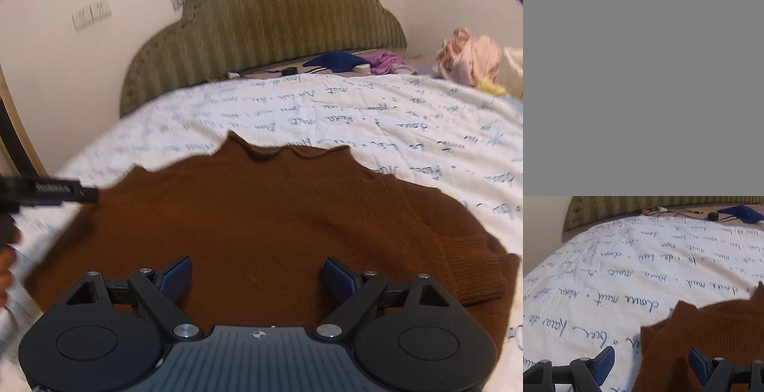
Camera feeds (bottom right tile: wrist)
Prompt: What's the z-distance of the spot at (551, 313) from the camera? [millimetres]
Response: roughly 245 millimetres

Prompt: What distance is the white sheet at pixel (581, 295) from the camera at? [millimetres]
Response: roughly 275 millimetres

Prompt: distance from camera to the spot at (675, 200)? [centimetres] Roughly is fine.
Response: roughly 99 centimetres

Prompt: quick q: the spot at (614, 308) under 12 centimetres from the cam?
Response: nope

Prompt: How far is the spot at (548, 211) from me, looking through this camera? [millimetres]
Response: roughly 726 millimetres

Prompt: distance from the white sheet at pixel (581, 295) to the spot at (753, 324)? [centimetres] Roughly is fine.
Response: roughly 26 centimetres

